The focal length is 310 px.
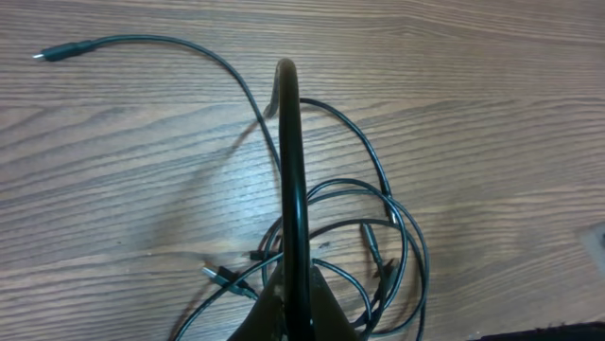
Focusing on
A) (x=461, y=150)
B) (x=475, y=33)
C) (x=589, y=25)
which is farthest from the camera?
(x=589, y=25)

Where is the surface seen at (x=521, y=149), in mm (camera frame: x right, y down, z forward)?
(276, -28, 385)

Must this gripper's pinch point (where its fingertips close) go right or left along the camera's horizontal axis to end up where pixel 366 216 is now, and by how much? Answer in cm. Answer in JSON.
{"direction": "right", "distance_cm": 6.4}

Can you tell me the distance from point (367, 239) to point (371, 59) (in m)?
0.192

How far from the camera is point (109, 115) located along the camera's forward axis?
0.826ft

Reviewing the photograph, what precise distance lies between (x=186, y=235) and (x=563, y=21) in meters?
0.578

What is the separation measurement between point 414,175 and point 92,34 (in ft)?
1.083

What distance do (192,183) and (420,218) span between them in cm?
23.3

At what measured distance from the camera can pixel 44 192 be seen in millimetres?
232

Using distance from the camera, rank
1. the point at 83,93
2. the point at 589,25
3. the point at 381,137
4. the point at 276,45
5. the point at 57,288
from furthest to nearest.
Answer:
1. the point at 589,25
2. the point at 381,137
3. the point at 276,45
4. the point at 83,93
5. the point at 57,288

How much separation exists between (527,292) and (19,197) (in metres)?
0.511

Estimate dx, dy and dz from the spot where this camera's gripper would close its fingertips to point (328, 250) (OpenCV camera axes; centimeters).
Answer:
(2.5, 4.2, 19.8)

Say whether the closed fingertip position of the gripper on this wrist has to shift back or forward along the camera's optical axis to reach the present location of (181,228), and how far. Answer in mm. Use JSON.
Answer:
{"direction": "forward", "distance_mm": 162}

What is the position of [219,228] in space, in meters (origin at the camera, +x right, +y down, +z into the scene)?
(-0.073, 0.050, 0.266)

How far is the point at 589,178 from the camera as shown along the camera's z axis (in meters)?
0.417

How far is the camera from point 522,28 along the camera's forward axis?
414 millimetres

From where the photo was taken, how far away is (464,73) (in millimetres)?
372

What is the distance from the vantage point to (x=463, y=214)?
346mm

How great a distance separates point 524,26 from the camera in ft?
1.365

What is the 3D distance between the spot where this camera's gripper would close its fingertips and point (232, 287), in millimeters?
187

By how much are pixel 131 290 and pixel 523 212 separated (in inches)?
16.87

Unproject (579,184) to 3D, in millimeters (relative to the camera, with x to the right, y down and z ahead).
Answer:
(371, 18, 409)

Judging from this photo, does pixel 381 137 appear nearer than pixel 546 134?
Yes

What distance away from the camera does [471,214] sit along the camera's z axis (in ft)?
1.145

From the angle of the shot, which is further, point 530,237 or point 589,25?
point 589,25

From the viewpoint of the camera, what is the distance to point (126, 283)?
240 millimetres
